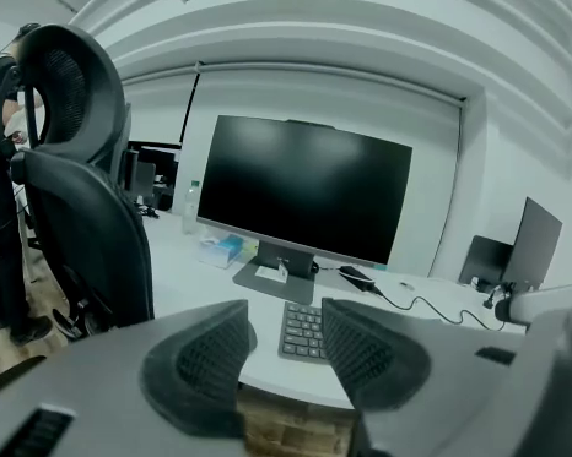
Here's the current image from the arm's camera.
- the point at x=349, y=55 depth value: 719 millimetres
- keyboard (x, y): x=305, y=328
